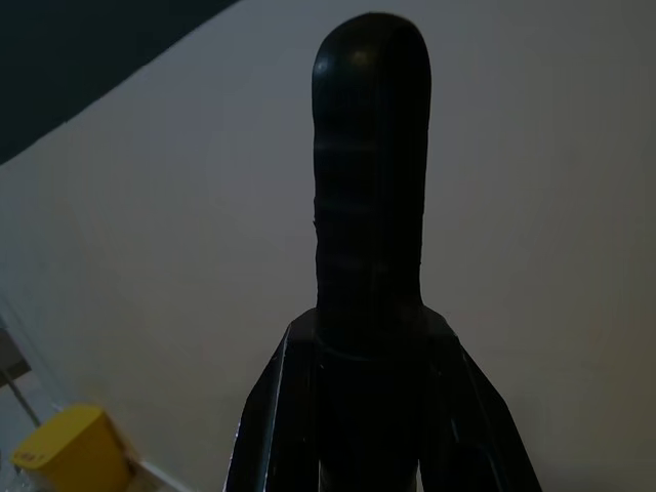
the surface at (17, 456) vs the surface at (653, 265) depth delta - 0.884 m.
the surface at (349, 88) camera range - 0.065 m.
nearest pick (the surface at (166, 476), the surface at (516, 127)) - The surface at (516, 127).
